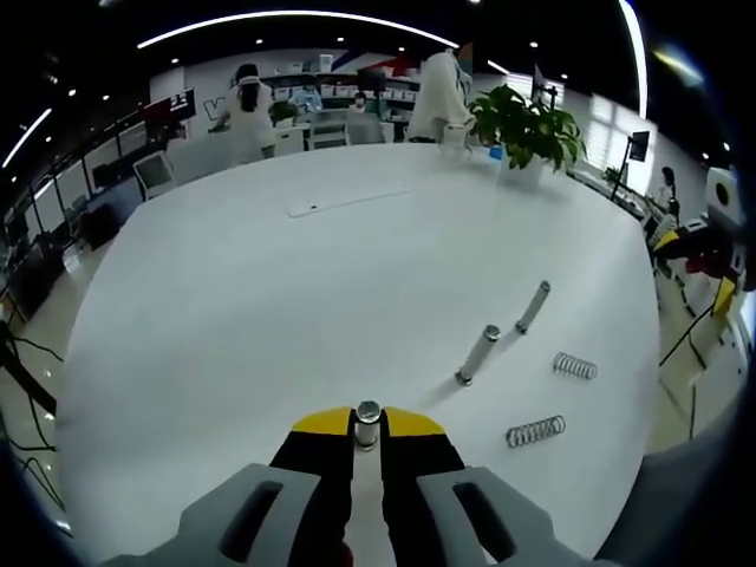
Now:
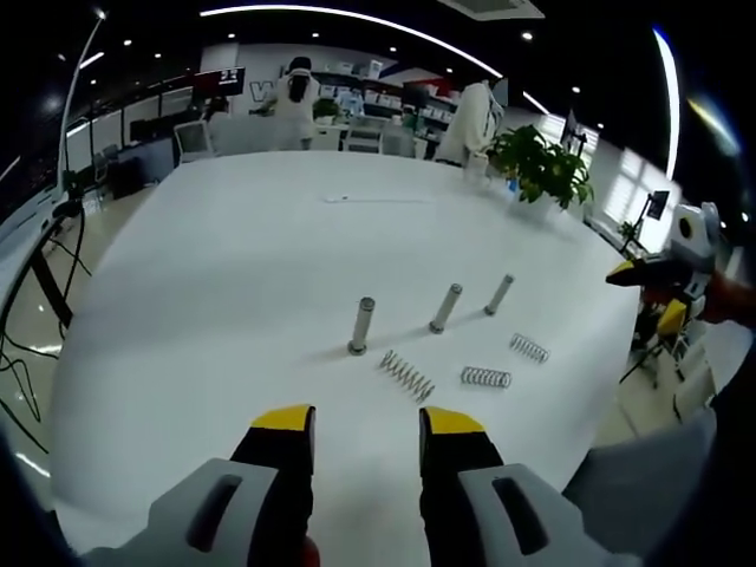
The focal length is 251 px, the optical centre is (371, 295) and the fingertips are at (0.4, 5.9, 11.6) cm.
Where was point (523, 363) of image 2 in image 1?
[570, 387]
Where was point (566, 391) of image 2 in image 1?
[617, 405]
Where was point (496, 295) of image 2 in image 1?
[529, 309]
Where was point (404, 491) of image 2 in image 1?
out of view
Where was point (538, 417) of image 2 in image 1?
[593, 453]
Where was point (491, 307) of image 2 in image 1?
[524, 323]
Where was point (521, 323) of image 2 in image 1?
[560, 333]
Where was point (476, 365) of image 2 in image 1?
[523, 423]
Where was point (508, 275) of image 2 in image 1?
[543, 283]
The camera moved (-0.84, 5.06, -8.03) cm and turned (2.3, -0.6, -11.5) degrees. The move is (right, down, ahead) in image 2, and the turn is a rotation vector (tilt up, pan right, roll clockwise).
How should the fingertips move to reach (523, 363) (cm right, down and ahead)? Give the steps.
Same point in image 1: (570, 387)
Lens distortion: too large to triangulate
Estimated depth ≈ 24.1 cm
Right of the camera ≈ 17.4 cm
Down from the camera ≈ 7.7 cm
Offset = (right, down, depth) − fingertips = (17.4, 7.7, 24.1) − (0.4, 5.9, 11.6) = (17.0, 1.8, 12.5) cm
Between the fingers? no
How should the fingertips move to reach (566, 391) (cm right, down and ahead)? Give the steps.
Same point in image 1: (617, 405)
Lens distortion: too large to triangulate
Estimated depth ≈ 21.4 cm
Right of the camera ≈ 23.2 cm
Down from the camera ≈ 11.4 cm
Offset = (right, down, depth) − fingertips = (23.2, 11.4, 21.4) − (0.4, 5.9, 11.6) = (22.8, 5.5, 9.8) cm
Between the fingers? no
